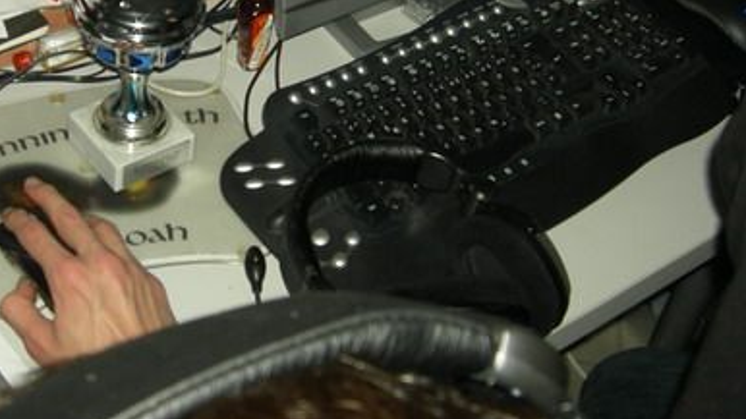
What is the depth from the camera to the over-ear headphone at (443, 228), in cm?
97.7
